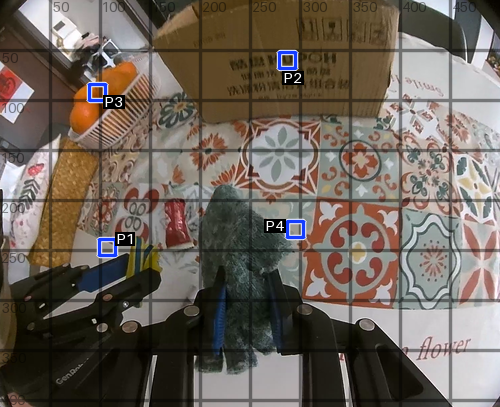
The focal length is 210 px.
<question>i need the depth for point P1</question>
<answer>Approximately 25.8 cm.</answer>
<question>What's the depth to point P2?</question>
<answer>The camera is 16.2 cm from point P2.</answer>
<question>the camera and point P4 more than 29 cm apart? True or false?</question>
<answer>false</answer>
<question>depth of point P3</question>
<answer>Roughly 25.6 cm from the viewpoint.</answer>
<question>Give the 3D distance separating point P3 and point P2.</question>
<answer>The distance is about 33.0 cm.</answer>
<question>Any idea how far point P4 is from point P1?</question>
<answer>Roughly 27.2 cm in a straight line.</answer>
